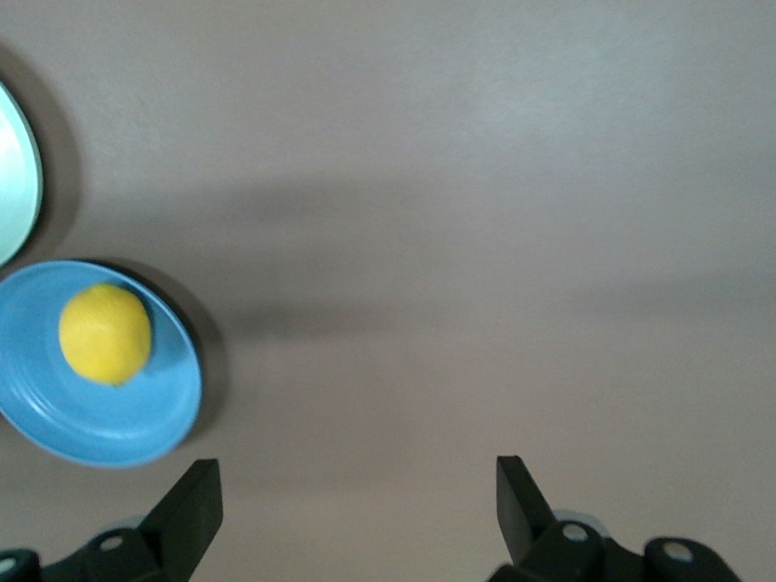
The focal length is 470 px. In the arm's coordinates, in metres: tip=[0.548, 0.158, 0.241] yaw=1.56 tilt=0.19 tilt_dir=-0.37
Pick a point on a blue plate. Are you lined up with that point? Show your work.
Blue plate: pixel (147, 424)
Spot straight below the gripper: (394, 281)
Gap right in the picture ~ -0.228 m
Gap up in the picture ~ -0.134 m
Picture right, in the arm's axes = (cos(yaw), sin(yaw)) = (cos(1.56), sin(1.56)) = (0.011, 1.000)
Picture up, in the arm's axes = (-sin(yaw), cos(yaw)) = (-1.000, 0.011)
Move = gap right * picture right + gap up * picture up = -0.228 * (0.011, 1.000) + (-0.134) * (-1.000, 0.011) = (0.131, -0.229) m
Goal = tip + move = (0.548, 0.158) + (0.131, -0.229) = (0.679, -0.071) m
Distance to move = sqrt(0.131**2 + (-0.229)**2) = 0.264 m
Lined up (within 0.02 m)? 0.264 >= 0.02, so no
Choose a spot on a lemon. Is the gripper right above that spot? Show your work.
Lemon: pixel (104, 334)
Spot straight below the gripper: (394, 281)
Gap right in the picture ~ -0.222 m
Gap up in the picture ~ -0.029 m
Picture right, in the arm's axes = (cos(yaw), sin(yaw)) = (cos(1.56), sin(1.56)) = (0.011, 1.000)
Picture up, in the arm's axes = (-sin(yaw), cos(yaw)) = (-1.000, 0.011)
Move = gap right * picture right + gap up * picture up = -0.222 * (0.011, 1.000) + (-0.029) * (-1.000, 0.011) = (0.027, -0.222) m
Goal = tip + move = (0.548, 0.158) + (0.027, -0.222) = (0.575, -0.064) m
Distance to move = sqrt(0.027**2 + (-0.222)**2) = 0.224 m
Lined up (within 0.02 m)? 0.224 >= 0.02, so no
